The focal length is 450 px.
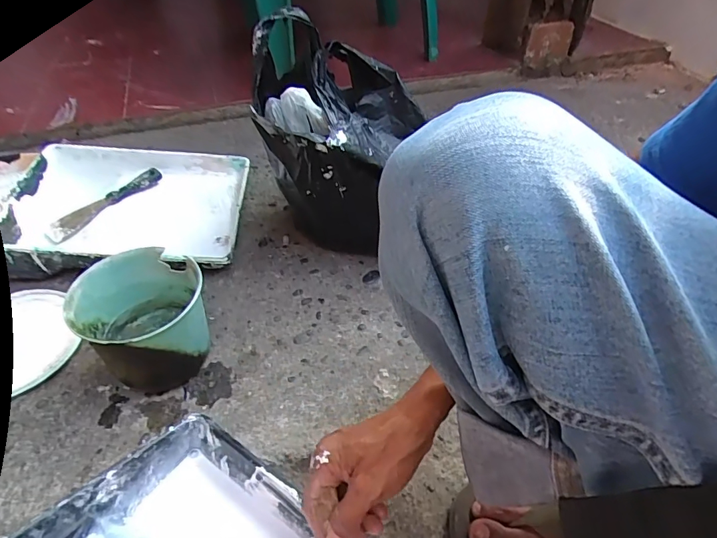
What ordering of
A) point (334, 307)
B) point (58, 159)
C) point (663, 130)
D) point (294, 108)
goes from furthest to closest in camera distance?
point (58, 159), point (334, 307), point (294, 108), point (663, 130)

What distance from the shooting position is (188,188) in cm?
82.5

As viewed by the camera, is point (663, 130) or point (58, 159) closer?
point (663, 130)

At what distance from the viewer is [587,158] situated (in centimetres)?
18.0

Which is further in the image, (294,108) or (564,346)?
(294,108)

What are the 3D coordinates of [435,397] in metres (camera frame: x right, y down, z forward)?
(0.057, 0.096, 0.337)

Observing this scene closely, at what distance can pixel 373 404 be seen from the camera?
53.9cm

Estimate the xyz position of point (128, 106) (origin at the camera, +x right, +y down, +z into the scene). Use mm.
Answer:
(-539, -379, 1056)

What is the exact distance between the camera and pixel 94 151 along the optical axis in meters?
0.82

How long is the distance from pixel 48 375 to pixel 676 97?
1.48 meters

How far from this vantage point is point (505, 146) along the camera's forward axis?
6.79 inches

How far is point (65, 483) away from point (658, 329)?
0.55 meters

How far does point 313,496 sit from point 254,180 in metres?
0.69

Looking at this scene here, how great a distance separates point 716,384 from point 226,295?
592mm

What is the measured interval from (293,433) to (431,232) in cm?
39.4

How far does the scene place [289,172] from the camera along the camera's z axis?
0.60 metres

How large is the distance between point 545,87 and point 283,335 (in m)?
1.08

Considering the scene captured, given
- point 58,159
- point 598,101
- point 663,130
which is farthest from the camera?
point 598,101

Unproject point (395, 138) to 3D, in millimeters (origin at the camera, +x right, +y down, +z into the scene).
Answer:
(53, -189, 653)

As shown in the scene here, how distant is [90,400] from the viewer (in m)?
0.54

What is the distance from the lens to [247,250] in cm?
73.9

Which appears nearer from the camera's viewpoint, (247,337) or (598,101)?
(247,337)

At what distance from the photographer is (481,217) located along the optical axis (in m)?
0.17
